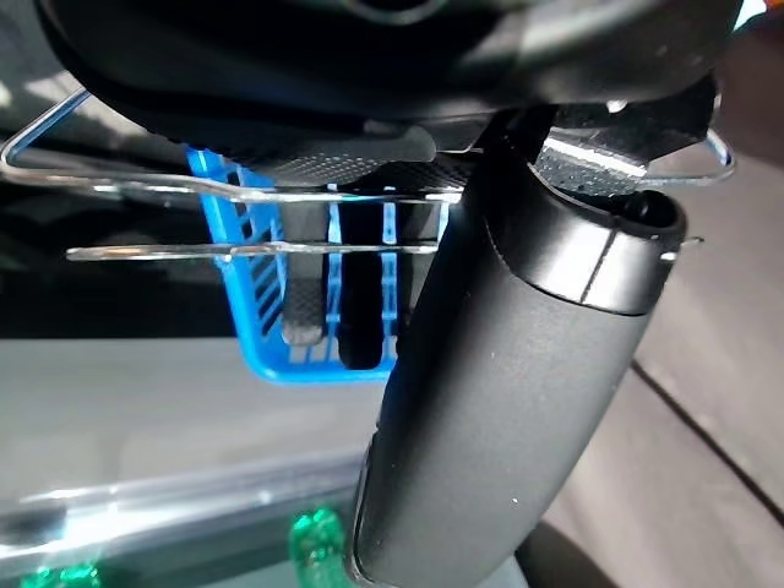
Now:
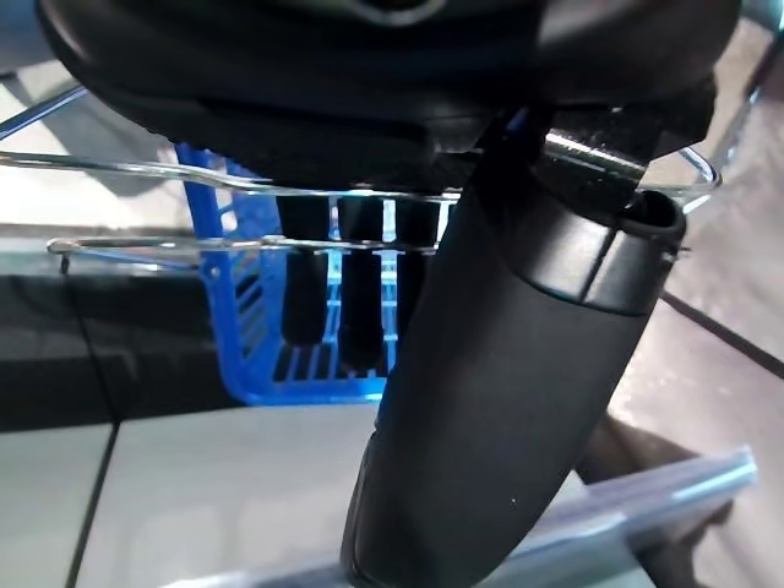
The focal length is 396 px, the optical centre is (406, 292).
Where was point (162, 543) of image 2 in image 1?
[28, 465]
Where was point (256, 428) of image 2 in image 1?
[144, 359]
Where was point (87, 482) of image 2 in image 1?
out of view
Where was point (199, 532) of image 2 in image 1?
[70, 456]
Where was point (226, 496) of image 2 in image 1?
[104, 424]
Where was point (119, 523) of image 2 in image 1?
out of view
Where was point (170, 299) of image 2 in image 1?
[48, 214]
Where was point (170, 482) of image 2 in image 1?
[41, 406]
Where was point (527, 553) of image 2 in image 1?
hidden
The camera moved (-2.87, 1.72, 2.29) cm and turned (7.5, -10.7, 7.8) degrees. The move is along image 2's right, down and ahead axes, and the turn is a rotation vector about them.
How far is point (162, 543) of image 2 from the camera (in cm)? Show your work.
Match in image 1: (28, 465)
Lens distortion: small
Corrected for the turn = (28, 465) rotated by (-7.5, 10.7, -7.8) degrees = (156, 544)
Disparity in x = 156 - 162 = -6 px, too small to triangulate
Depth by eye ≈ 55.4 cm
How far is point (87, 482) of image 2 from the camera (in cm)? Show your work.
Match in image 1: out of view, so can't triangulate
Depth by eye ≈ 59.5 cm
